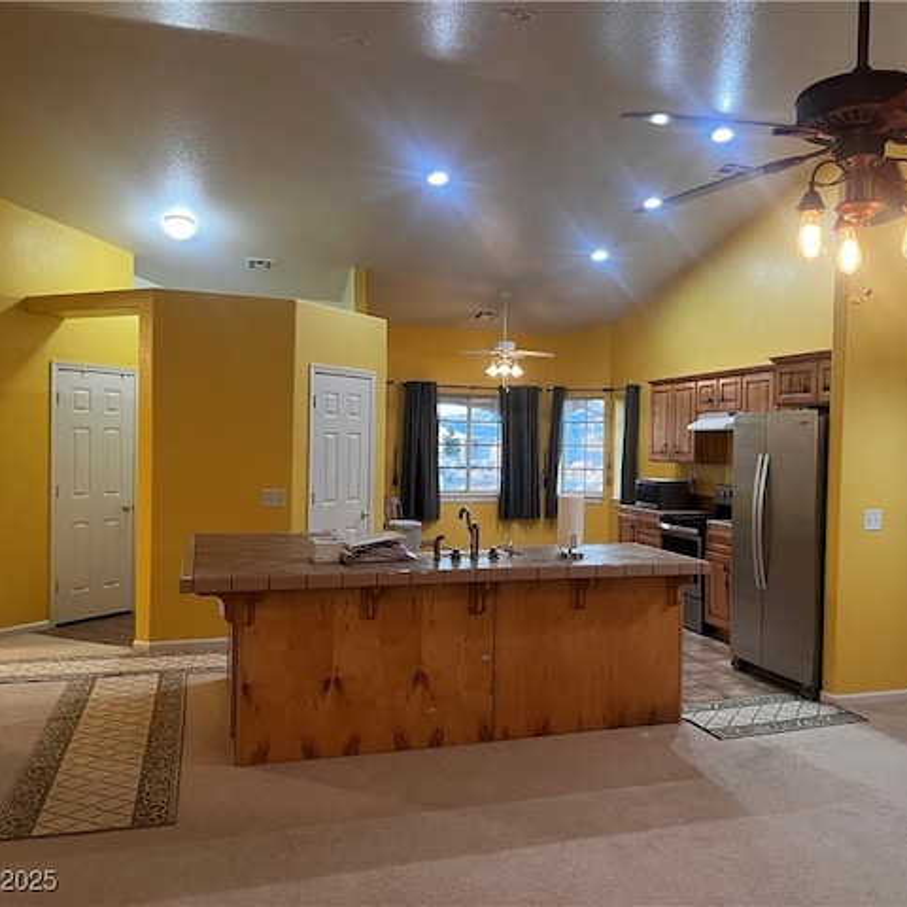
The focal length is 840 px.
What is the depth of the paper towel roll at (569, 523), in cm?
416.8
